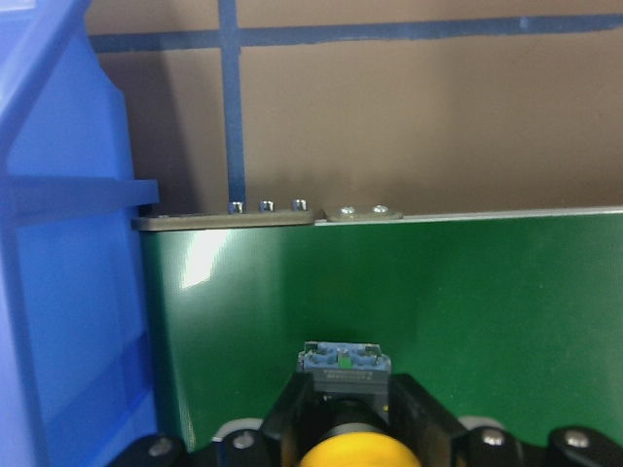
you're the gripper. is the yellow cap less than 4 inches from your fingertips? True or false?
True
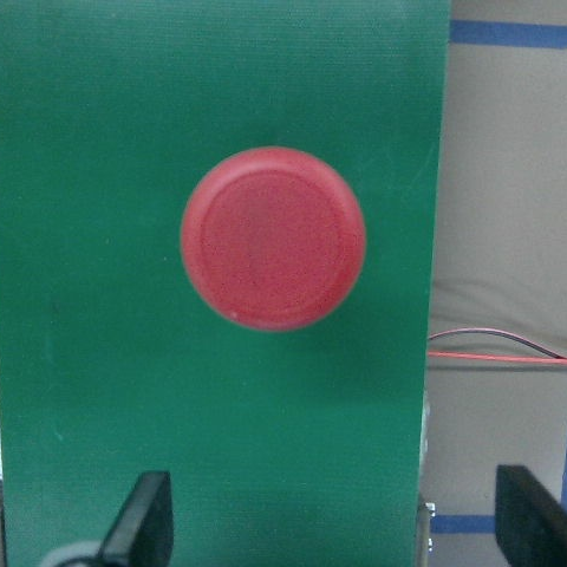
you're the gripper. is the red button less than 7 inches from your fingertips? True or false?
True
